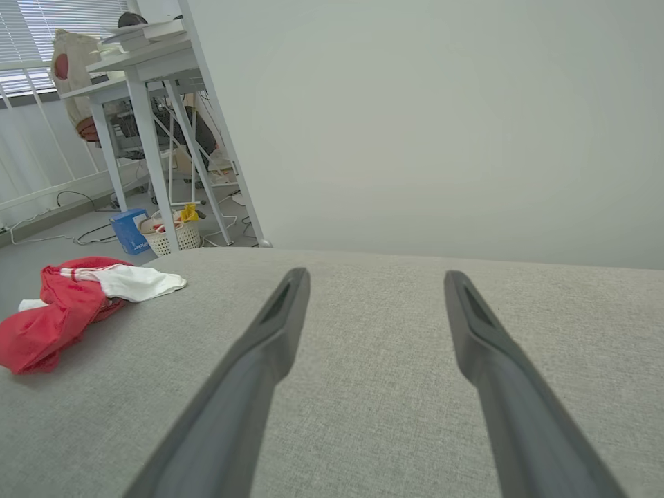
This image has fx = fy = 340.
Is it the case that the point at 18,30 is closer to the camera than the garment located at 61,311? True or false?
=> false
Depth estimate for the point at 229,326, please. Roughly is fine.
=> around 38cm
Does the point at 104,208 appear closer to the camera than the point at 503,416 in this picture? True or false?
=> false
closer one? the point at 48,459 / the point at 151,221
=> the point at 48,459
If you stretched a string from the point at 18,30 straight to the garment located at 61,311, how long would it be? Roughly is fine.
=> around 325cm
